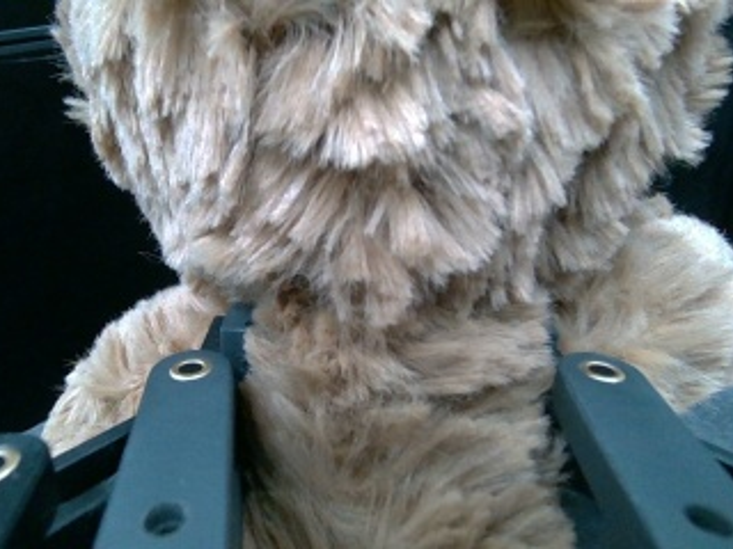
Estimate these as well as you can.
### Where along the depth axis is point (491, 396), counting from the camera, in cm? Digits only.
8.1

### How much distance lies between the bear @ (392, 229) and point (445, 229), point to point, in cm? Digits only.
0.8

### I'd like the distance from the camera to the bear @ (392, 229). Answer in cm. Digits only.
7.4

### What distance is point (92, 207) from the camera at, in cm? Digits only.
115.6

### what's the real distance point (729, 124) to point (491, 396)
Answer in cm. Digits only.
210.0

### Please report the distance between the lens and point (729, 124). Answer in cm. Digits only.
174.1

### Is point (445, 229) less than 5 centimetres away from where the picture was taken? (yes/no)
No

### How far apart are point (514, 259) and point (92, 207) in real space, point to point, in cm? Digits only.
128.7

